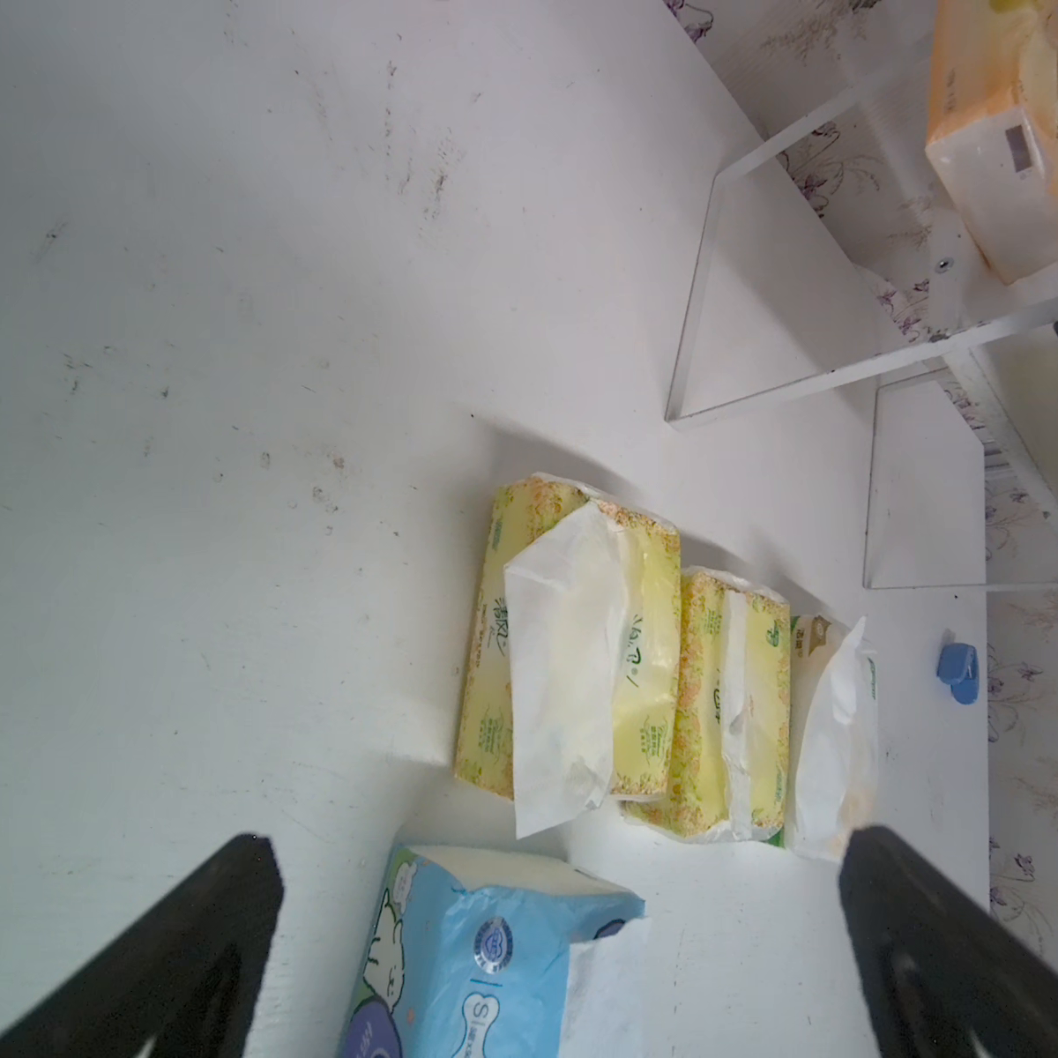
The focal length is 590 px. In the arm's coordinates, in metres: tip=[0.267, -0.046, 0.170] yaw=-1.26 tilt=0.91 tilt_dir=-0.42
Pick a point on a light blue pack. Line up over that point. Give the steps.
Light blue pack: at (482, 951)
Spot straight below the gripper: (276, 728)
Gap right in the picture: about 0.055 m
Gap up in the picture: about -0.068 m
Picture right, in the arm's axes = (cos(yaw), sin(yaw)) = (cos(-1.26), sin(-1.26)) = (0.306, -0.952)
Picture up, in the arm's axes = (-sin(yaw), cos(yaw)) = (0.952, 0.306)
Move = gap right * picture right + gap up * picture up = 0.055 * (0.306, -0.952) + (-0.068) * (0.952, 0.306) = (-0.048, -0.073) m
New position = tip + move = (0.267, -0.046) + (-0.048, -0.073) = (0.219, -0.119) m
Distance to move = sqrt((-0.048)^2 + (-0.073)^2) = 0.087 m
Lined up already (within 0.02 m)? 0.087 >= 0.02, so no
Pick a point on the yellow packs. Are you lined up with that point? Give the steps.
Yellow packs: at (654, 660)
Spot straight below the gripper: (276, 728)
Gap right in the picture: about 0.153 m
Gap up in the picture: about 0.018 m
Picture right, in the arm's axes = (cos(yaw), sin(yaw)) = (cos(-1.26), sin(-1.26)) = (0.306, -0.952)
Picture up, in the arm's axes = (-sin(yaw), cos(yaw)) = (0.952, 0.306)
Move = gap right * picture right + gap up * picture up = 0.153 * (0.306, -0.952) + 0.018 * (0.952, 0.306) = (0.064, -0.140) m
New position = tip + move = (0.267, -0.046) + (0.064, -0.140) = (0.331, -0.186) m
Distance to move = sqrt(0.064^2 + (-0.140)^2) = 0.154 m
Lined up (within 0.02 m)? 0.154 >= 0.02, so no
